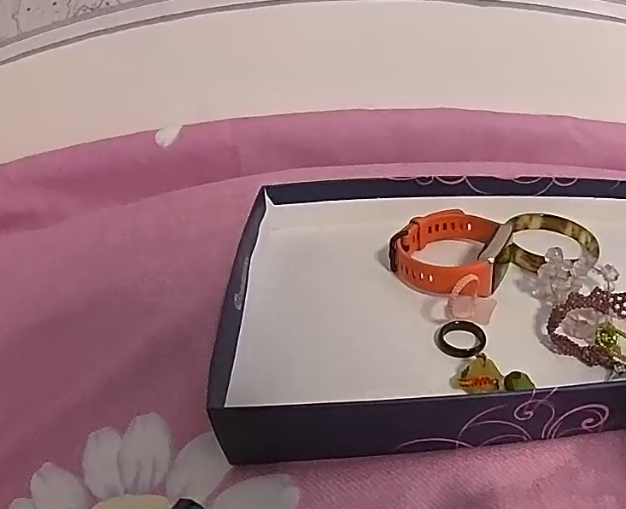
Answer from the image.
the point at column 396, row 49 depth (mm) = 387
the shallow dark blue box at pixel column 279, row 414 depth (mm) = 171
the point at column 40, row 163 depth (mm) = 428
